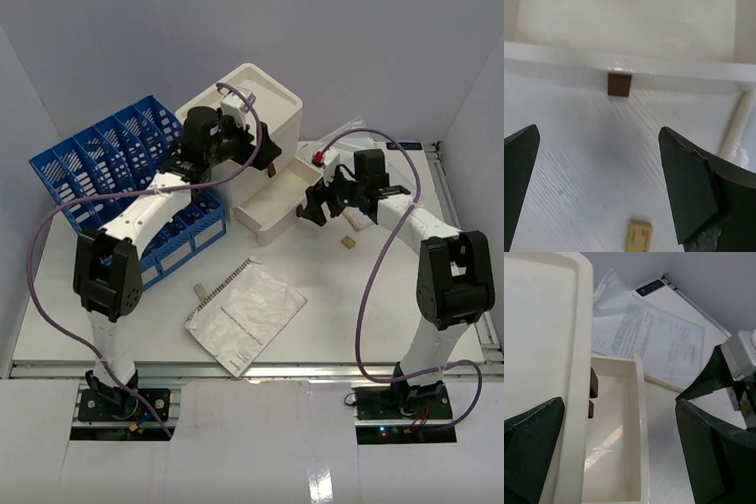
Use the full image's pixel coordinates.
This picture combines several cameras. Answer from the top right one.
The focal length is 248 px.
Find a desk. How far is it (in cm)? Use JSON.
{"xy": [564, 158], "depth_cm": 25.5}
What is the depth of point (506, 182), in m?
0.103
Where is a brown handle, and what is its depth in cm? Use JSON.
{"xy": [618, 84], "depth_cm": 22.5}
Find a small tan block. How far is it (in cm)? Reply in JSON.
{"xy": [639, 237], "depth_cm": 23.6}
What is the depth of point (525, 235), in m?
0.249
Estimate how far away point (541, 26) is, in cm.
26.7
